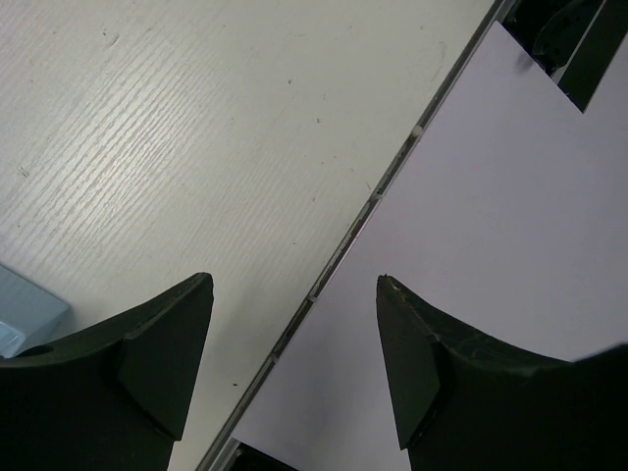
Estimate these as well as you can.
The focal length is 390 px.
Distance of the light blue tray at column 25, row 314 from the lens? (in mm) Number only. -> 198
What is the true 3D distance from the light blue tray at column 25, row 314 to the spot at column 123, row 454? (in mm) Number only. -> 159
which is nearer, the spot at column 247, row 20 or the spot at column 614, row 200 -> spot at column 247, row 20
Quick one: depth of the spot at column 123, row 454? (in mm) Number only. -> 81
